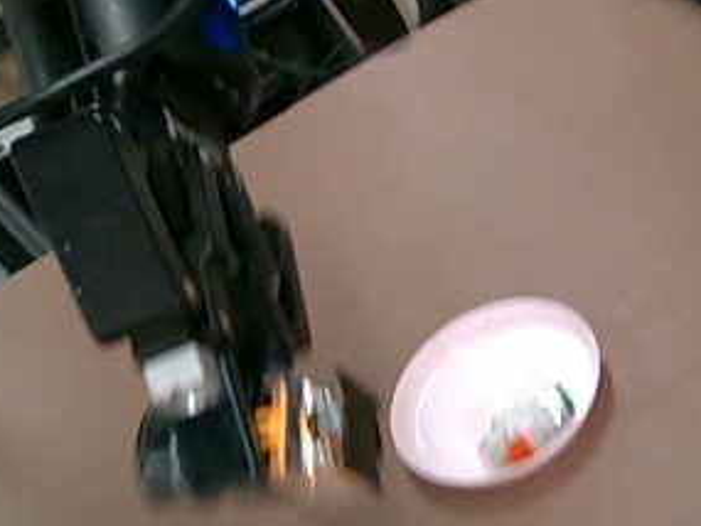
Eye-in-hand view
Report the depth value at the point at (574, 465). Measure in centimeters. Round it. Roughly 71 cm
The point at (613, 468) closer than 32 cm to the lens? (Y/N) N
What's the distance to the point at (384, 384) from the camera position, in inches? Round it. Roughly 35 in
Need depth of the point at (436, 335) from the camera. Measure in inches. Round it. Roughly 33 in
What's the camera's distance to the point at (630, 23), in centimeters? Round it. Roughly 112 cm
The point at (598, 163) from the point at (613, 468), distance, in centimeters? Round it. Roughly 37 cm
